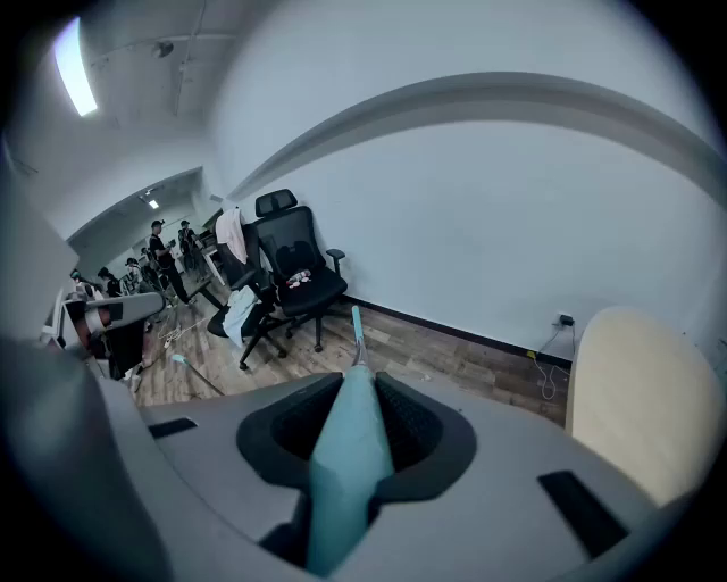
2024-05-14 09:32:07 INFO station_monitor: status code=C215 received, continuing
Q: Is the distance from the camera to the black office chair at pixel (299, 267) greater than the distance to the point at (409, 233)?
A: yes
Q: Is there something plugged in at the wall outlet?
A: Yes, something dark is plugged in at the wall outlet.
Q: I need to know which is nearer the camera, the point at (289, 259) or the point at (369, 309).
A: The point at (289, 259).
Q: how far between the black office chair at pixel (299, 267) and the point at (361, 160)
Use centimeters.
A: My estimate is 97 cm.
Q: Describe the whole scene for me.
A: This is a wide fisheye view of an indoor room with pale walls and a wood-look floor, seen over a grey device with a long teal piece in its middle. Office chairs with cloths on them stand near the wall, and a rounded cream-coloured shape is at the right. Several people are in the background on the left.
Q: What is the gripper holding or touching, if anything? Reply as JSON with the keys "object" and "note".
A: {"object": null, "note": "No separate held item is clear; a long teal piece runs through the middle of the device, but it may be part of the gripper itself."}
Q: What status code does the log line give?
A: C215
